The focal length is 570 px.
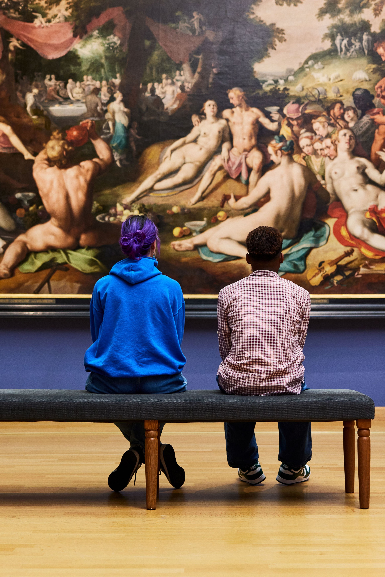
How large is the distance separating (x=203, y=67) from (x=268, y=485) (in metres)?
4.68

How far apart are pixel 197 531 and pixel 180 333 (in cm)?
113

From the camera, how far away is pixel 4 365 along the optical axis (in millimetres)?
6449

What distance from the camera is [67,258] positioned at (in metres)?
6.43

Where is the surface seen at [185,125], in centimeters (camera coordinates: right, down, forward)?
(-9, -186, 646)

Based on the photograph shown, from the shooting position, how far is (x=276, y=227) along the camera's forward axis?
642cm

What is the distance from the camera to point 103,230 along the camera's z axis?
644cm

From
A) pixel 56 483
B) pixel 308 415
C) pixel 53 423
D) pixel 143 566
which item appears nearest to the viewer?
pixel 143 566

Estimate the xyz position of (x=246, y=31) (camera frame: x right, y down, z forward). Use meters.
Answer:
(0.61, -2.93, 6.43)

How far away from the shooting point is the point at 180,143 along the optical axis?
6469 millimetres

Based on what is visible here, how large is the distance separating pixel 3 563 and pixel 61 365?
411 cm

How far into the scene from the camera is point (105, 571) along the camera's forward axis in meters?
2.33

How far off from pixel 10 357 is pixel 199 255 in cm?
245

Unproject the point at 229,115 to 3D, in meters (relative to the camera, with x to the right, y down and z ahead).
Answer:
(0.42, -1.97, 6.43)

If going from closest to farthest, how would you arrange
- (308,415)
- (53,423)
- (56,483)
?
(308,415) → (56,483) → (53,423)

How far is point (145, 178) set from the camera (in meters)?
6.46

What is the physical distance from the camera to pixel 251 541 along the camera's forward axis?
8.72 ft

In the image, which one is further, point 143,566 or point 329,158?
point 329,158

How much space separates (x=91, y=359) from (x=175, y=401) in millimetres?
555

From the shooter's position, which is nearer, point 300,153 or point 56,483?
point 56,483

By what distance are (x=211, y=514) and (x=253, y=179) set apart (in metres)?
4.20

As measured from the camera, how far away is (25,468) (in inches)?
165
